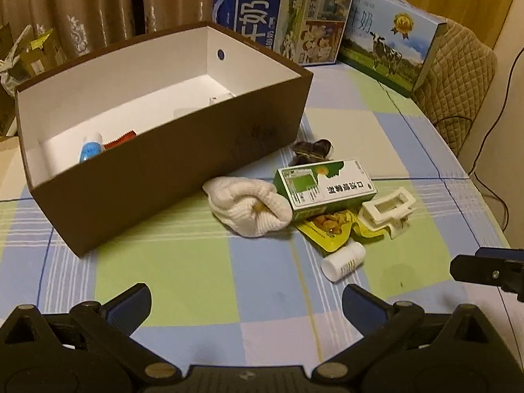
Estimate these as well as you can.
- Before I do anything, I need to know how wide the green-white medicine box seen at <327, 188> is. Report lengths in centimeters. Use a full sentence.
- The true width of the green-white medicine box seen at <327, 188> is 6.3 cm.
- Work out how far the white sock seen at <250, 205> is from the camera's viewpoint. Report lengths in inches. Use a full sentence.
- The range from the camera to the white sock seen at <250, 205> is 11.8 in.
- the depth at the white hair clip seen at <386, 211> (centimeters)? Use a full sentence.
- Measured from the camera, the white hair clip seen at <386, 211> is 34.0 cm away.
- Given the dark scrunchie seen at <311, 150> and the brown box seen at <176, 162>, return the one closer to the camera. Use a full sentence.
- Of the dark scrunchie seen at <311, 150> and the brown box seen at <176, 162>, the camera is closer to the brown box.
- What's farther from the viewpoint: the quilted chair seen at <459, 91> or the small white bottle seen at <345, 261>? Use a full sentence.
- Of the quilted chair seen at <459, 91> and the small white bottle seen at <345, 261>, the more distant from the viewpoint is the quilted chair.
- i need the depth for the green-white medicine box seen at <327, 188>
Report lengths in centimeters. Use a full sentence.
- The distance from the camera to the green-white medicine box seen at <327, 188> is 32.8 cm.
